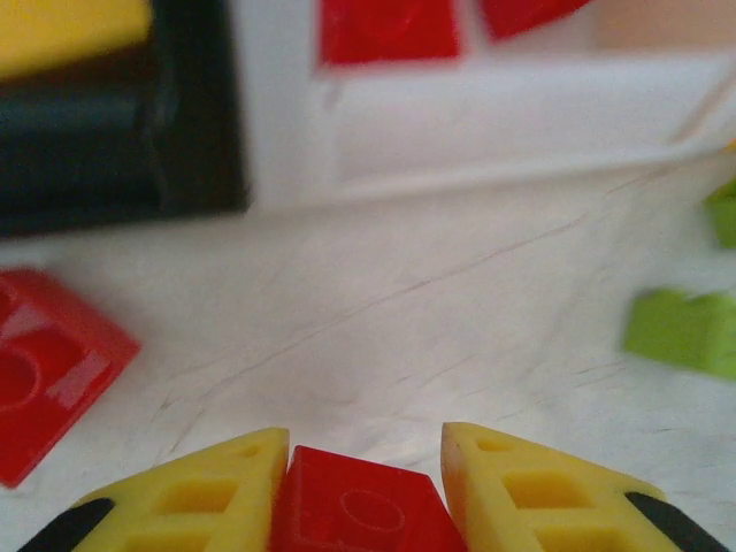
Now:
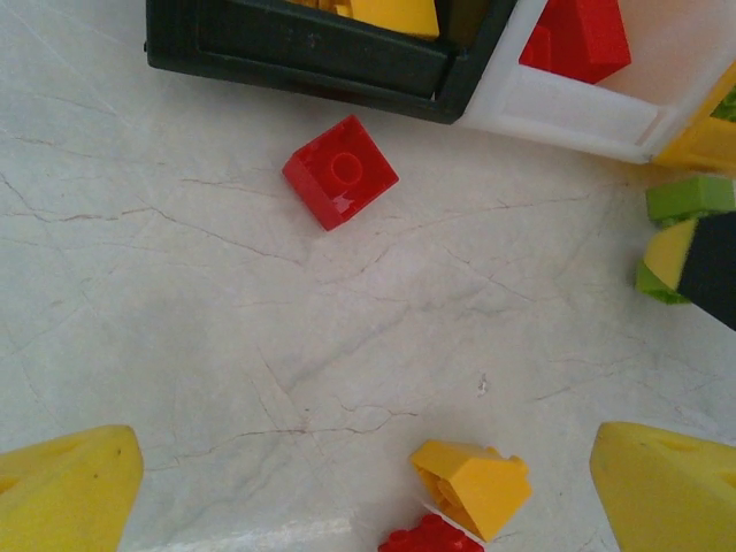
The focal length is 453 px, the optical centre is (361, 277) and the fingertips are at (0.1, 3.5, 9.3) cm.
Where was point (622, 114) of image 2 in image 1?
[632, 96]
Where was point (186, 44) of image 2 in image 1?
out of view
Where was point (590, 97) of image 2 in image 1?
[546, 86]
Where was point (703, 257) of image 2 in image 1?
out of view
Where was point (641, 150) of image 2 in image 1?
[684, 148]
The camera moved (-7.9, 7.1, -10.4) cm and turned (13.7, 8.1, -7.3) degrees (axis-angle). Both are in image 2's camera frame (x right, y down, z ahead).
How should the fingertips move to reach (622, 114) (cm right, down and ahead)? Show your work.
Match in image 1: (632, 96)
Lens distortion: small
Without the rotation = (632, 96) rotated by (-13.7, -8.1, 7.3) degrees = (551, 248)
Shift in y = 248 - 114 = 134 px
Pixels from centre = 248 - 277 = -29 px
Depth = (focal length * move down - pixels from centre * move ahead) / shift = (453 * 7.1 - (-29) * (-10.4)) / 134 = (3216.3 - 301.6) / 134 = 2914.7 / 134 = 21.8 cm
Right of the camera ≈ 12.7 cm
Down from the camera ≈ -8.0 cm
From the fingertips = (right, down, depth) - fingertips = (12.7, -8.0, 21.8) - (0.1, 3.5, 9.3) = (12.6, -11.5, 12.5) cm
Between the fingers? no
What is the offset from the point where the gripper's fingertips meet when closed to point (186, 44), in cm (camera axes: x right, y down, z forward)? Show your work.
Match in image 1: out of view, so can't triangulate
Estimated depth ≈ 14.0 cm
Right of the camera = (x - centre x) * depth / focal length = (186 - 361) * 14.0 / 453 = -5.4 cm
Down from the camera = (y - centre y) * depth / focal length = (44 - 277) * 14.0 / 453 = -7.2 cm
From the fingertips = (right, down, depth) - fingertips = (-5.4, -7.2, 14.0) - (0.1, 3.5, 9.3) = (-5.5, -10.7, 4.7) cm
Between the fingers? no
